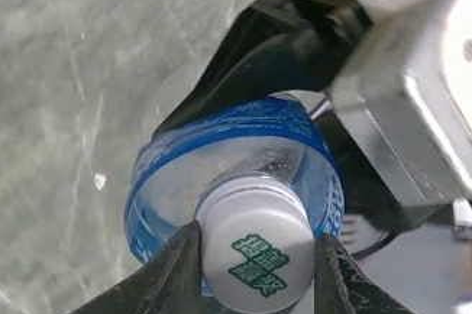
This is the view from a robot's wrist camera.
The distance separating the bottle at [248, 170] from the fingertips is 22 mm.
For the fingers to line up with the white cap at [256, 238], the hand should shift 1 mm left.
